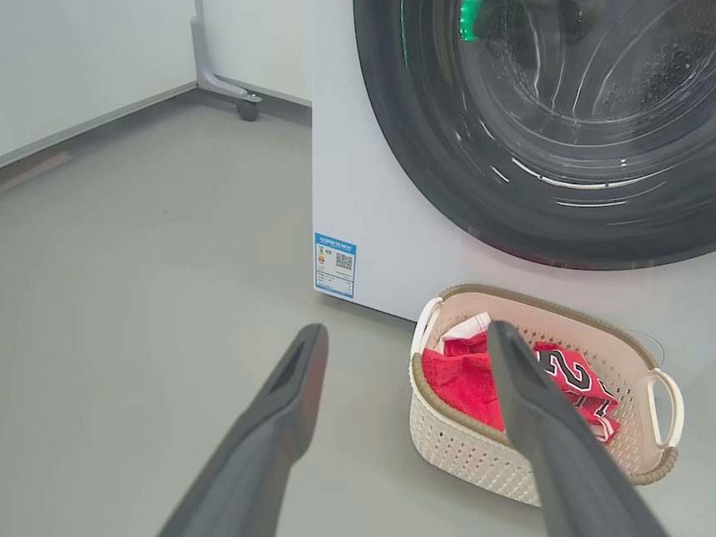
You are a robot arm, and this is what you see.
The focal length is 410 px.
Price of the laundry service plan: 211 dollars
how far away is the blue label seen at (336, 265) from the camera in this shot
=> roughly 0.633 m
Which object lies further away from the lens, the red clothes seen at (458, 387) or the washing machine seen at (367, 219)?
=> the washing machine
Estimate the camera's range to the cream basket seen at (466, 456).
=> roughly 0.437 m
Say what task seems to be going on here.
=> A gripper seems to be handling laundry at a washing machine.
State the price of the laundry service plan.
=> 211 dollars
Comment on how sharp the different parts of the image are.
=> The gripper fingers close to the camera are blurry, while the things beyond them are fairly clear.
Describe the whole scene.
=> A white front-loading washing machine with a dark round door stands on a plain grey floor. In front of it is a cream basket holding red clothes, and two grey gripper fingers reach in from the bottom of the view. White panels stand in the background on the left.
